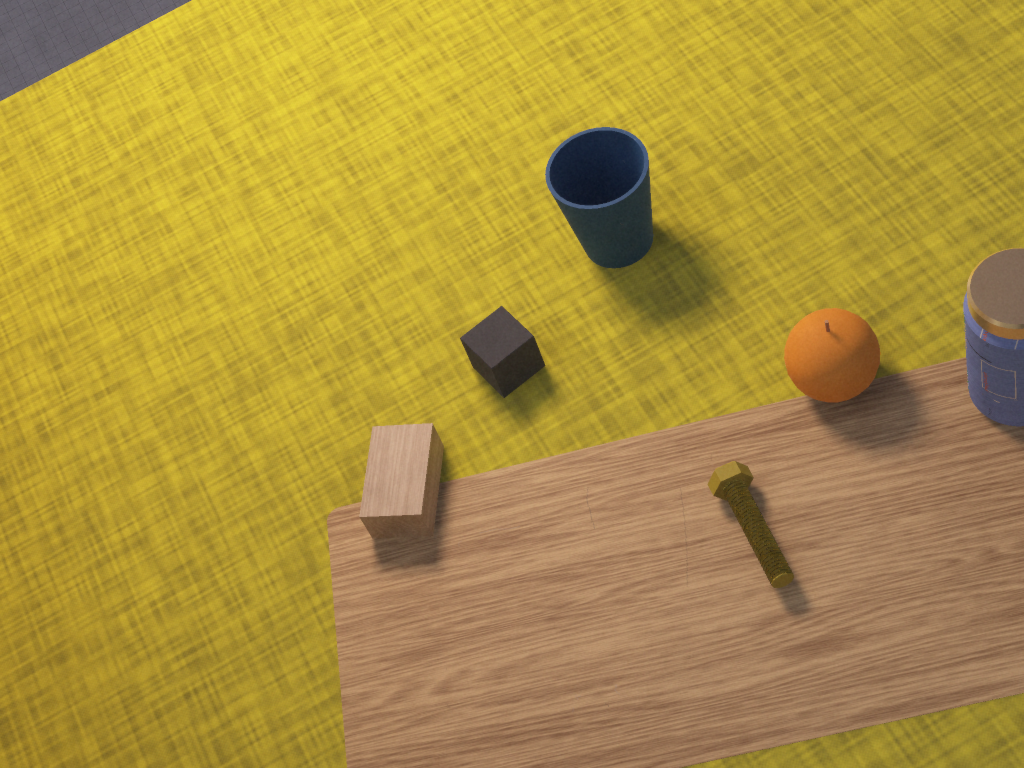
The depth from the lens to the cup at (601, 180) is 133 cm.
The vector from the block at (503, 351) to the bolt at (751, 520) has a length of 21 cm.
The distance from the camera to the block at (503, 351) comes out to 127 cm.
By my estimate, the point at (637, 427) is 125 cm from the camera.
